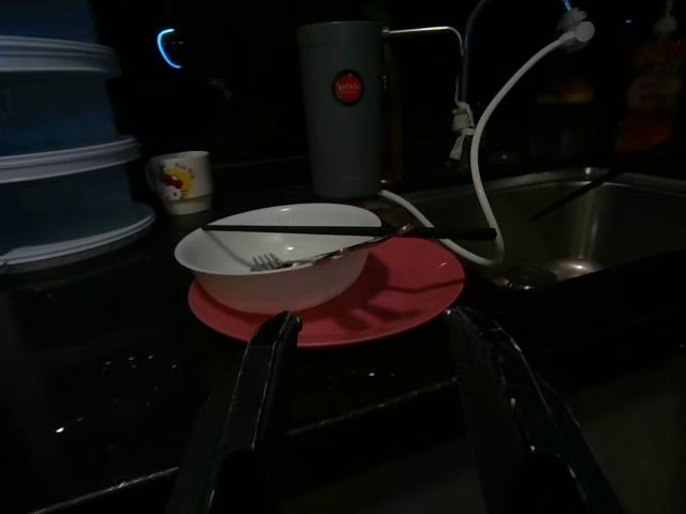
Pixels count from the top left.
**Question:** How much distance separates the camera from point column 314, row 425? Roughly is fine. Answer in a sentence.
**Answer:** The camera sees point column 314, row 425 at a depth of 22 cm.

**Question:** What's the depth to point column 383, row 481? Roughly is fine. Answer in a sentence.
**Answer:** The camera sees point column 383, row 481 at a depth of 28 cm.

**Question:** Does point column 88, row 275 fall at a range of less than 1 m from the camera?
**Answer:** yes

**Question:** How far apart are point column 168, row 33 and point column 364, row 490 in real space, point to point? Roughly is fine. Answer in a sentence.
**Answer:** The distance of point column 168, row 33 from point column 364, row 490 is about 65 cm.

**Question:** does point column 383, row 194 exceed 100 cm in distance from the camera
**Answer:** no

